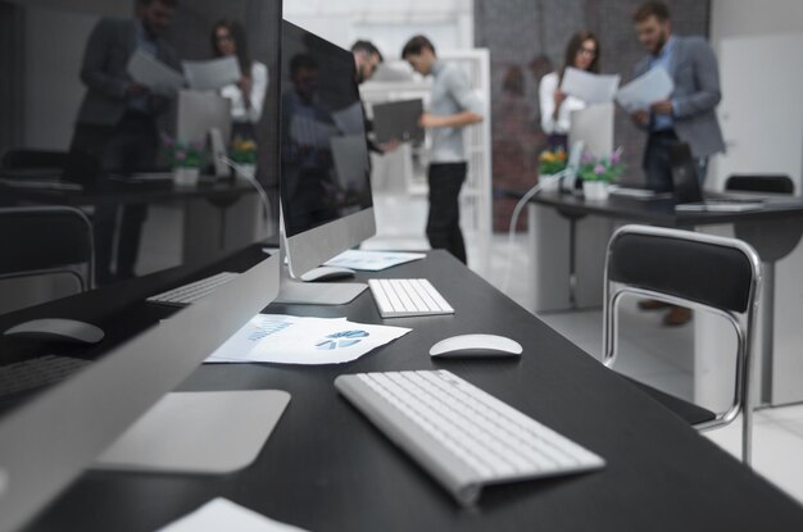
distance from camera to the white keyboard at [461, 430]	99.9 cm
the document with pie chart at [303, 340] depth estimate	137.7 cm
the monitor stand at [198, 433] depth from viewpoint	103.6 cm
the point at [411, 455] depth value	98.9 cm
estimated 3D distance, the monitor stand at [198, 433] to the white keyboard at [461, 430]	24.4 cm
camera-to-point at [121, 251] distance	89.1 cm
